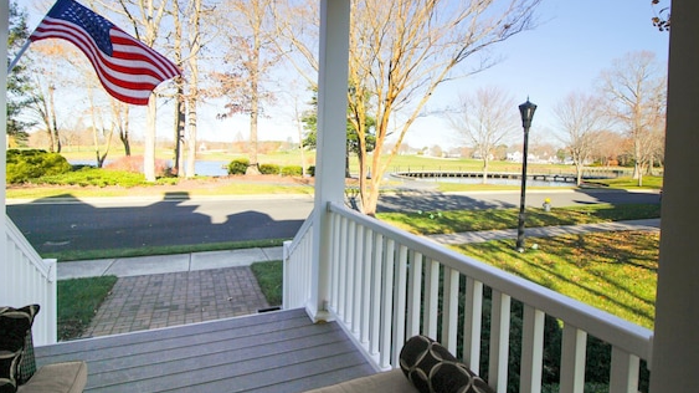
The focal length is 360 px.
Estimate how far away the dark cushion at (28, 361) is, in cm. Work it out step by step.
Endpoints: (28, 332), (28, 381)
Real size ~ 15.8 cm
Size in pixels = 381 - 332 = 49 px
Distance = focal length * real size / size in pixels = 360 * 15.8 / 49 = 116.1 cm
